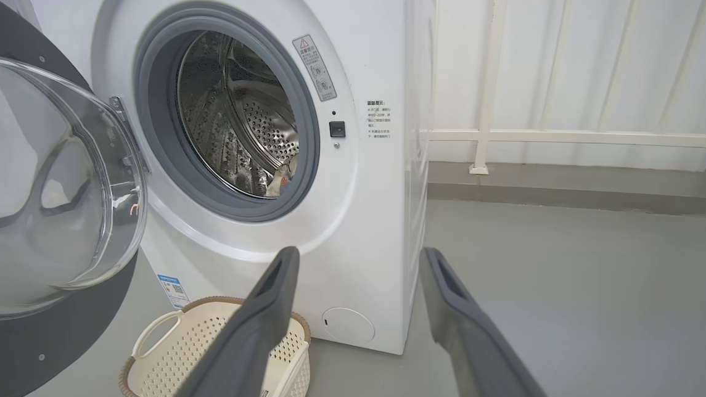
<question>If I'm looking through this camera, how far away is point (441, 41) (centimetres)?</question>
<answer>96.1 cm.</answer>
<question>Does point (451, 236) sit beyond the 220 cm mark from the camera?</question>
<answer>No.</answer>
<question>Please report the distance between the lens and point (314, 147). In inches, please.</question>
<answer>16.3 in.</answer>
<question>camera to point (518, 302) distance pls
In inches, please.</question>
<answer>25.8 in.</answer>
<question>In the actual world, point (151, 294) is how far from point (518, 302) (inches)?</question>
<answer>35.6 in.</answer>
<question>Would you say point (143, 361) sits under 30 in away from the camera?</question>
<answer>Yes.</answer>
